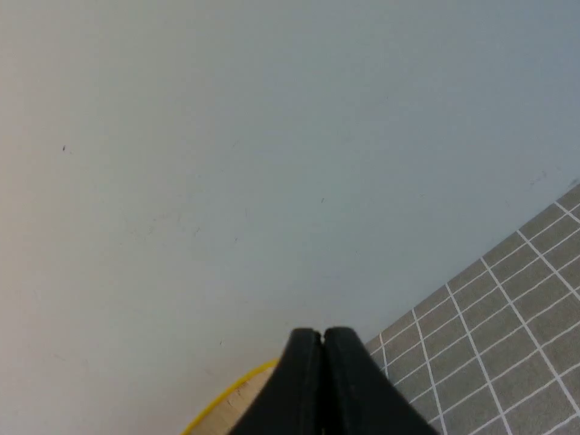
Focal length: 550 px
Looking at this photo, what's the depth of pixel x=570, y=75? Around 53.1 centimeters
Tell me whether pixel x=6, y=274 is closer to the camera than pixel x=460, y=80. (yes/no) No
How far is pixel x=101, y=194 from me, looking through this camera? Around 62.0 centimeters
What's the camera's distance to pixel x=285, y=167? Around 58.9 centimeters
